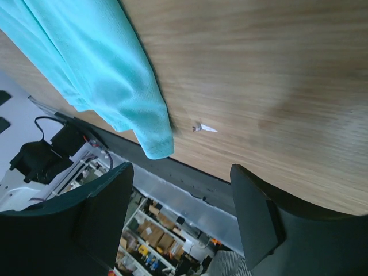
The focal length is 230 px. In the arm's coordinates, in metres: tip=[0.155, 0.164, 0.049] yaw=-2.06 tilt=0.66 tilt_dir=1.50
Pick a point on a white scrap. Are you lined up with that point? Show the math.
White scrap: at (206, 128)
Going straight down, the gripper lands at: (213, 122)
Offset right in the image: about -0.005 m
Offset up in the image: about -0.015 m
Image right, in the arm's axes = (cos(yaw), sin(yaw)) = (cos(-2.06), sin(-2.06)) = (-0.470, -0.883)
Image up, in the arm's axes = (-sin(yaw), cos(yaw)) = (0.883, -0.470)
Move = offset right * image right + offset up * image up = -0.005 * (-0.470, -0.883) + (-0.015) * (0.883, -0.470) = (-0.011, 0.011) m
New position = tip + move = (0.155, 0.164) + (-0.011, 0.011) = (0.144, 0.175) m
Length of the move = sqrt((-0.011)^2 + 0.011^2) = 0.016 m
Lined up (within 0.02 m)? 0.016 < 0.02, so yes
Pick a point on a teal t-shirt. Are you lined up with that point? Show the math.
Teal t-shirt: at (92, 63)
Going straight down, the gripper lands at: (213, 122)
Offset right in the image: about -0.102 m
Offset up in the image: about 0.010 m
Image right, in the arm's axes = (cos(yaw), sin(yaw)) = (cos(-2.06), sin(-2.06)) = (-0.470, -0.883)
Image up, in the arm's axes = (-sin(yaw), cos(yaw)) = (0.883, -0.470)
Move = offset right * image right + offset up * image up = -0.102 * (-0.470, -0.883) + 0.010 * (0.883, -0.470) = (0.057, 0.085) m
New position = tip + move = (0.155, 0.164) + (0.057, 0.085) = (0.212, 0.249) m
Length of the move = sqrt(0.057^2 + 0.085^2) = 0.102 m
Lined up (within 0.02 m)? 0.102 >= 0.02, so no
